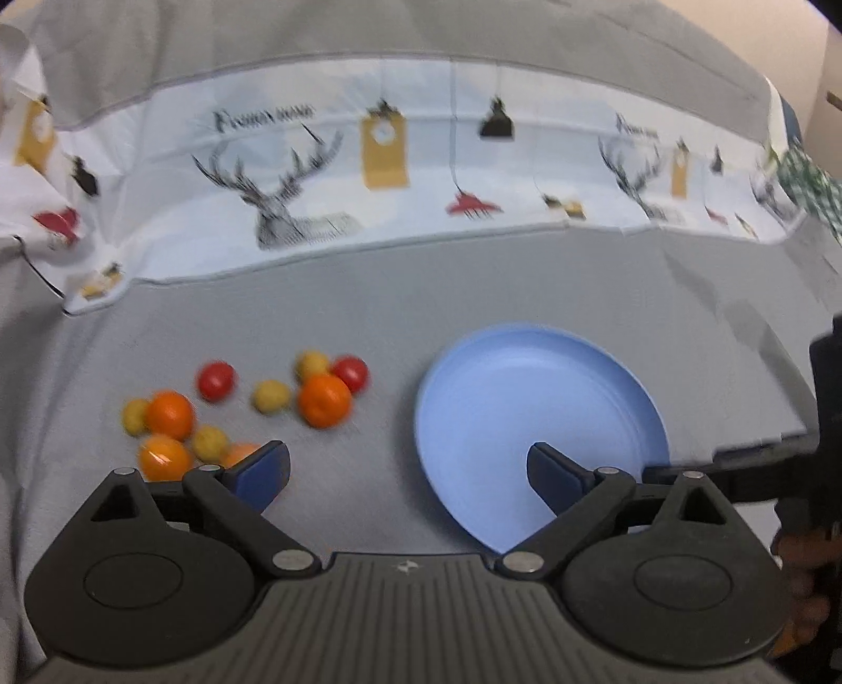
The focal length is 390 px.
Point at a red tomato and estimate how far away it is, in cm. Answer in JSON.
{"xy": [349, 369], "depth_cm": 28.9}
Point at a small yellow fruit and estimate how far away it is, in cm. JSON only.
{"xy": [132, 419], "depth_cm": 23.3}
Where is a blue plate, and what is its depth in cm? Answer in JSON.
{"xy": [510, 388], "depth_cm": 30.4}
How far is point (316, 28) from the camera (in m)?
0.342
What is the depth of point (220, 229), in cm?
41.6
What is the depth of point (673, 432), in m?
0.287
